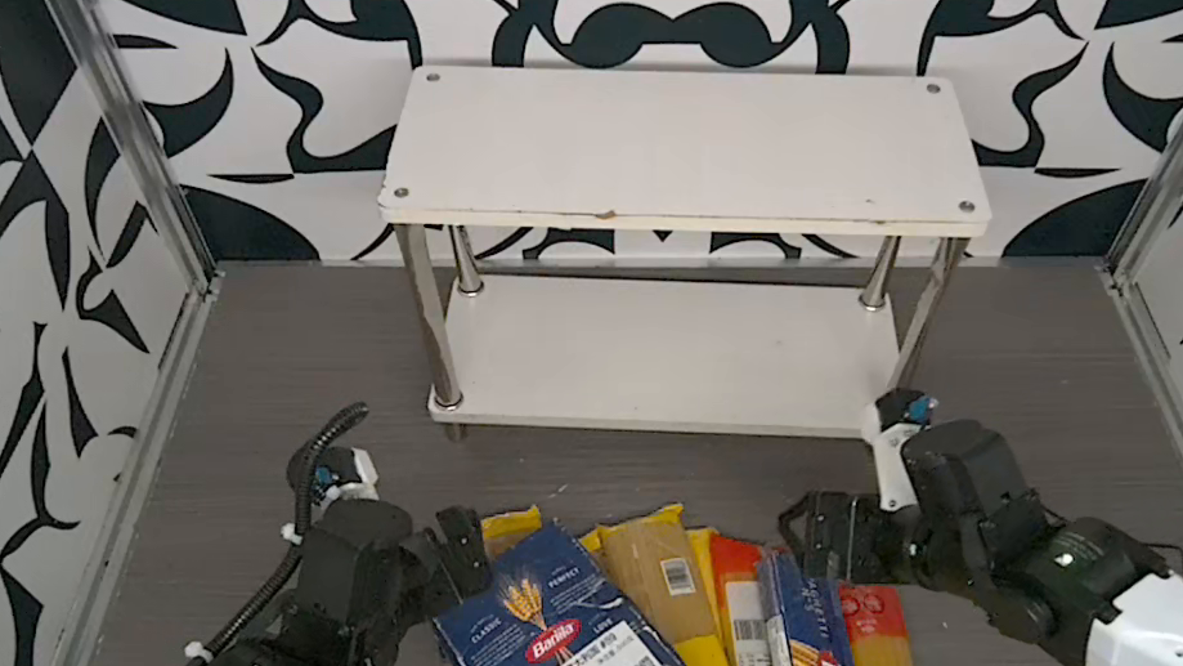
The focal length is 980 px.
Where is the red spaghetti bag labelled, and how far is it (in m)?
(749, 575), 0.918 m
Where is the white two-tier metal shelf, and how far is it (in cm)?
(730, 253), 126.9 cm
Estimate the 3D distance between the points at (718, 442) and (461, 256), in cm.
34.8
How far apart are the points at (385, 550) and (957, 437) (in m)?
0.368
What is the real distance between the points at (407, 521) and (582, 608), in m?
0.236
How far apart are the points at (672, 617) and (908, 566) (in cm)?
26.9
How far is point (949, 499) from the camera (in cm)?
63.0
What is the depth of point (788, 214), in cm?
78.4
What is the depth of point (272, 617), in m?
0.610
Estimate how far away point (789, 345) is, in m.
1.081
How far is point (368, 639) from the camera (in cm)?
62.9
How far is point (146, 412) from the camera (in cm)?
115.8
